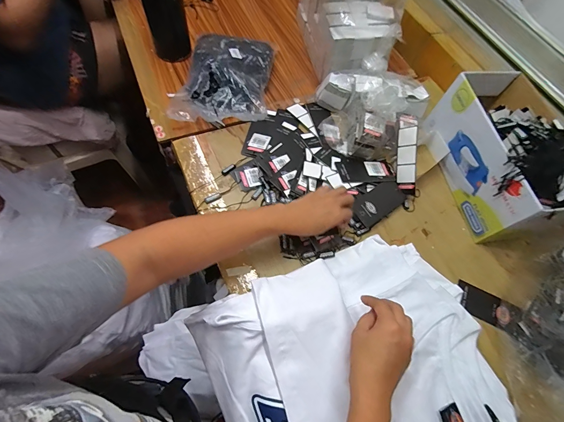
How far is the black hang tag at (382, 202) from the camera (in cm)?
52.6
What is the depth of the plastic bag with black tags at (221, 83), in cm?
59.7
